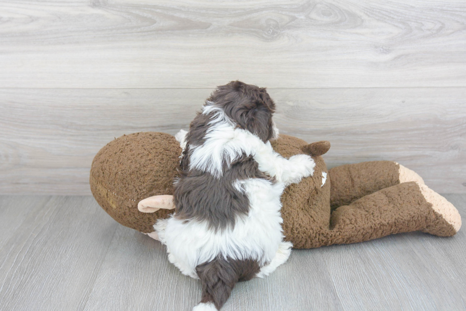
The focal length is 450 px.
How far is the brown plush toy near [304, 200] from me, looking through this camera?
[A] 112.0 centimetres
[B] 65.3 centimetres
[B] 65.3 centimetres
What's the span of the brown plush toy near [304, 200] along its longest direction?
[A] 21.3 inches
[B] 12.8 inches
[A] 21.3 inches
